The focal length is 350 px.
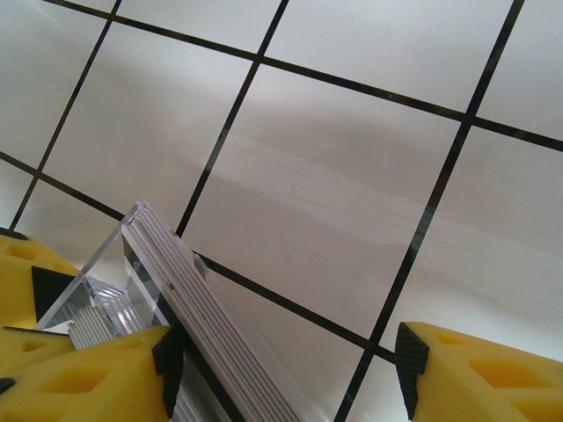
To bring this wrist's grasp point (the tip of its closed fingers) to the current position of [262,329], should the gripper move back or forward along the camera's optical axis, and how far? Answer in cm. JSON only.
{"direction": "forward", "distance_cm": 5.7}

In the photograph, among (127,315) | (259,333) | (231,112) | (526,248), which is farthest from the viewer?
(231,112)

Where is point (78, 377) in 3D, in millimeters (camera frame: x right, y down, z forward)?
(-42, 33, 71)

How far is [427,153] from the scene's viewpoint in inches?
5.63

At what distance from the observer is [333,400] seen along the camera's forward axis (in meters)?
0.138

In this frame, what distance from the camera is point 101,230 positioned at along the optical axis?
18.0 cm

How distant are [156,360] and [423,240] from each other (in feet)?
0.352

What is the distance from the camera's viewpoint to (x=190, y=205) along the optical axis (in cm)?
16.8

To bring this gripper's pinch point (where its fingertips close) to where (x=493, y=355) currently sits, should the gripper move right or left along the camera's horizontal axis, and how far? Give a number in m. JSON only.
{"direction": "right", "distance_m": 0.041}

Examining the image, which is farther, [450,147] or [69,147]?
[69,147]

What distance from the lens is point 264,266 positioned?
154mm

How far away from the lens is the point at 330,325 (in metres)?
0.143

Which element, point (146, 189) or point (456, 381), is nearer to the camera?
point (456, 381)

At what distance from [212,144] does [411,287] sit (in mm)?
111

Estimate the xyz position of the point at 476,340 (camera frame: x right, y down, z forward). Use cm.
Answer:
(4.3, 2.8, 7.6)

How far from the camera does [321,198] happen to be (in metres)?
0.152

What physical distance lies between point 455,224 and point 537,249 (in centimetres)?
2.9

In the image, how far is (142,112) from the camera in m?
0.184

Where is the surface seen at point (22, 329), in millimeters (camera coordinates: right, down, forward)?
(-78, 35, 104)

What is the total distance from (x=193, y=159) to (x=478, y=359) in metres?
0.143

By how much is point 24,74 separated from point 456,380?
0.880 feet

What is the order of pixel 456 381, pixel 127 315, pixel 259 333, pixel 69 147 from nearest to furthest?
pixel 456 381
pixel 127 315
pixel 259 333
pixel 69 147

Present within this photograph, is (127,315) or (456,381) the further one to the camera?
(127,315)

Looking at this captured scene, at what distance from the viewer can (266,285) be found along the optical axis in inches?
6.01

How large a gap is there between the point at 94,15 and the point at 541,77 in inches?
9.18

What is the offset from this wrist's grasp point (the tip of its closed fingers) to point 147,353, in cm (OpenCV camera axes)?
(-3.1, -0.5, -1.9)

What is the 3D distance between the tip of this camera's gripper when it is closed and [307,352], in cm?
5.6
